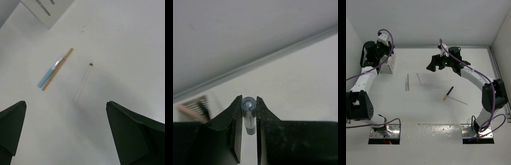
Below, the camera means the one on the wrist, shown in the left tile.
Query: How far should I advance the hand so its fingertips are level with the tan stick @ [66, 57], in mm? No need to be exact.
Result: 240 mm
Query: Would lining up on the pale blue stick @ [46, 74] mean heading right? Return a boolean.
Result: false
Query: how far do I still have to push forward to be even with the pale blue stick @ [46, 74]
Measure in mm. No need to be exact.
Result: 209 mm
